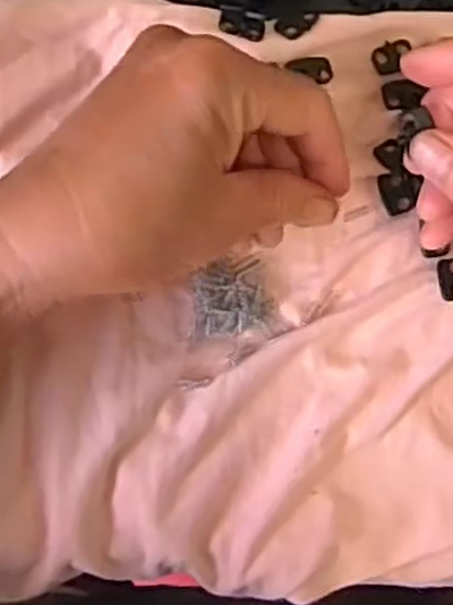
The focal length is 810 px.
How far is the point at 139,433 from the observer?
0.312 meters

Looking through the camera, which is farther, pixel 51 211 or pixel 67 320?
pixel 67 320

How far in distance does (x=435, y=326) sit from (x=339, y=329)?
0.041 metres

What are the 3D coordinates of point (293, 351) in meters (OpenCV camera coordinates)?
(0.027, 0.019, 0.318)

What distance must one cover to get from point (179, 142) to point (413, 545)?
193mm

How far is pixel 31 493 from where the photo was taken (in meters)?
0.311

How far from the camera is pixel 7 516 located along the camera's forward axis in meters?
0.310

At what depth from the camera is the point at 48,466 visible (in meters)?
0.308

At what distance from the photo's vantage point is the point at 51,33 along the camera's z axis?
0.309 meters

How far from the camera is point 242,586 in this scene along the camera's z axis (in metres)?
0.316

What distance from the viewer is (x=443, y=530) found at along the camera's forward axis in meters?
0.321

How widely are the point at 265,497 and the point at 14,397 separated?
0.102 meters

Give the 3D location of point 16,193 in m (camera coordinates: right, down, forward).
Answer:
(-0.059, -0.031, 0.236)

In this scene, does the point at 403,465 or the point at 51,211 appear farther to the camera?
the point at 403,465

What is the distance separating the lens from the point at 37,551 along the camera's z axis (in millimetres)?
316

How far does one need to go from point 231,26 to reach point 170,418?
156mm

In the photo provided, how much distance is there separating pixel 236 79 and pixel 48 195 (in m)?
0.062

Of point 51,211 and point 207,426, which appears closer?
point 51,211

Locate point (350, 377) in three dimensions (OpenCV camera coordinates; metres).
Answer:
(0.050, 0.030, 0.323)

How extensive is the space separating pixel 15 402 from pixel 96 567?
7.0cm

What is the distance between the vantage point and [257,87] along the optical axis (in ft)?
0.782
